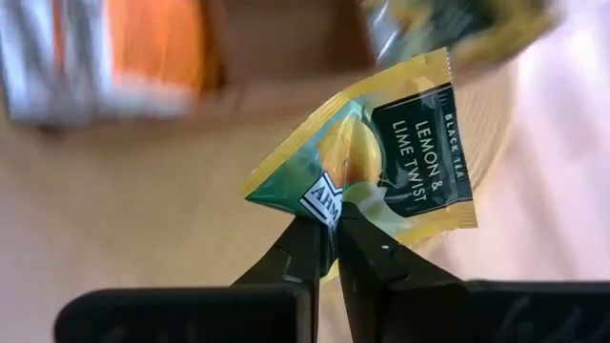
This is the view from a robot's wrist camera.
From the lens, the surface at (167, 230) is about 7 in away.
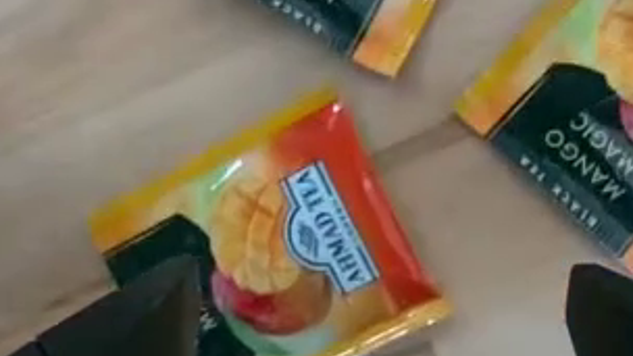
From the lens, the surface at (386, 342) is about 8 in away.
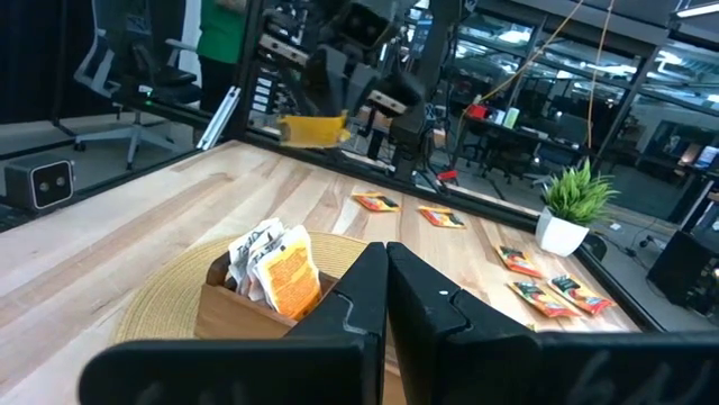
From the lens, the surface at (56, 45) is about 101 in away.
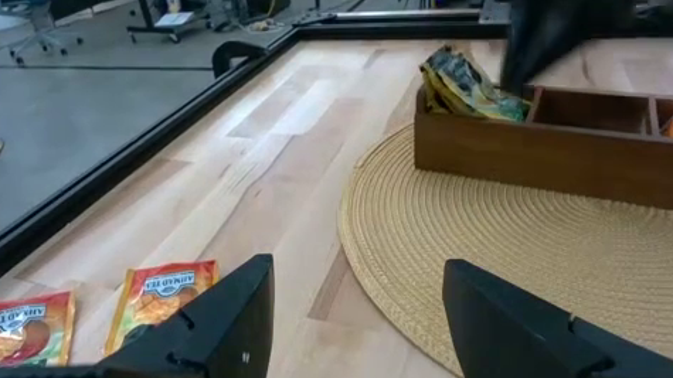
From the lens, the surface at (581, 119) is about 15 in away.
